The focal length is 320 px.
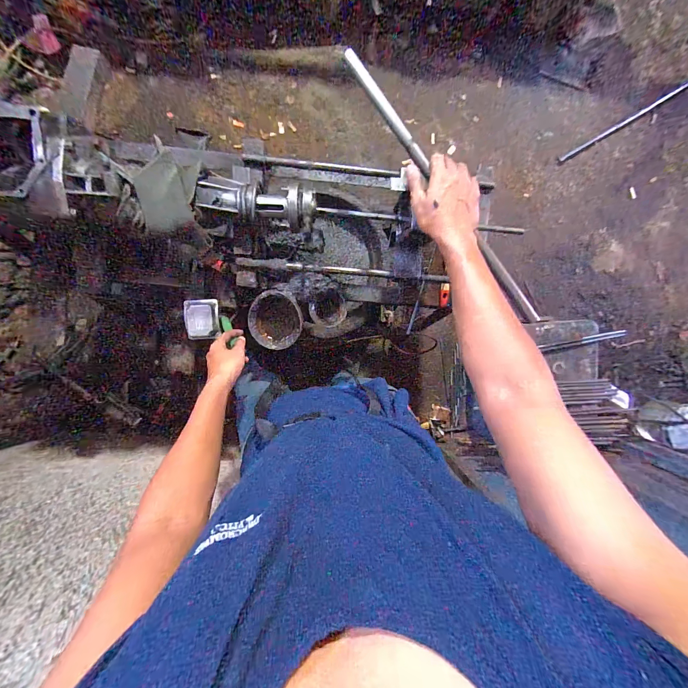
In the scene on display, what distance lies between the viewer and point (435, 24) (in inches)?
45.57

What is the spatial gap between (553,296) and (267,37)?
5.108 feet

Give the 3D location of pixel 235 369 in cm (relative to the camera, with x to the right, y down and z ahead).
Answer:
(-19.0, 4.4, 55.7)

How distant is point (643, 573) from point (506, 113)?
5.398 ft

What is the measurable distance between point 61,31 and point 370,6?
112.1cm

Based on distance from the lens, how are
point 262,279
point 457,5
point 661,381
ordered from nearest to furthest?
point 262,279
point 457,5
point 661,381

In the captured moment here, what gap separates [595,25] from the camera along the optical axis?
3.923ft

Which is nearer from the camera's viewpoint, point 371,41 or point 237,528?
point 237,528

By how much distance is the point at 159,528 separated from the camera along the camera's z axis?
329 millimetres

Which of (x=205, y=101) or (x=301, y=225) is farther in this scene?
(x=205, y=101)

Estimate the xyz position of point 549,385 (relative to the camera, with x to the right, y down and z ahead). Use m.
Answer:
(0.218, 0.044, 0.336)

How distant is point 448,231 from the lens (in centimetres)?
43.2

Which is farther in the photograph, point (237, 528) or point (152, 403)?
point (152, 403)

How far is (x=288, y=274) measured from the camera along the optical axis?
25.65 inches

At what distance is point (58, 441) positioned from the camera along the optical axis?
1.167m

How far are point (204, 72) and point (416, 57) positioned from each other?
814 mm

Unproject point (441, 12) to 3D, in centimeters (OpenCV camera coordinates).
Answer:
(34.8, -118.8, 113.7)

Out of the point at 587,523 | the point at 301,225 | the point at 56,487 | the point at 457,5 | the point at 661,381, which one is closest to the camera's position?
the point at 587,523

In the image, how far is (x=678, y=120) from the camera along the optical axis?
143.9cm

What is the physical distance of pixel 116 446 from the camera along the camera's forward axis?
3.865 ft

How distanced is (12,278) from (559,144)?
2.255 meters

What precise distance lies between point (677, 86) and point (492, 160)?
0.929m

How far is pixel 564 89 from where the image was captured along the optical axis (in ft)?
4.201
